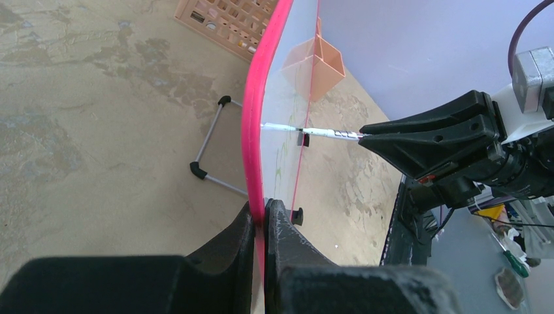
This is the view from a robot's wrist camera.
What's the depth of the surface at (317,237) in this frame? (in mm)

442 mm

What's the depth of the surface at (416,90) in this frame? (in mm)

829 mm

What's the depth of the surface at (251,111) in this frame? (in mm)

105 mm

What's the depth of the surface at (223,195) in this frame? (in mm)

369 mm

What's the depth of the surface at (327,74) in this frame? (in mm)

567 mm

